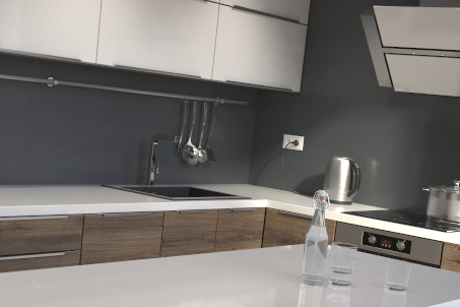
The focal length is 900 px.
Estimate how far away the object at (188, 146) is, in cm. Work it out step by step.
Endpoints: (193, 100), (197, 164)
Real span ≈ 37.1 cm
Apparent span = √((197 − 193)² + (164 − 100)²) = 64 px
Depth = focal length × real span / apparent span = 900 × 37.1 / 64 = 521.7 cm
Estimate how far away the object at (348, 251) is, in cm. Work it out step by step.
Endpoints: (301, 266), (408, 267)
Real span ≈ 31.3 cm
Apparent span = √((408 − 301)² + (267 − 266)²) = 107 px
Depth = focal length × real span / apparent span = 900 × 31.3 / 107 = 263.3 cm
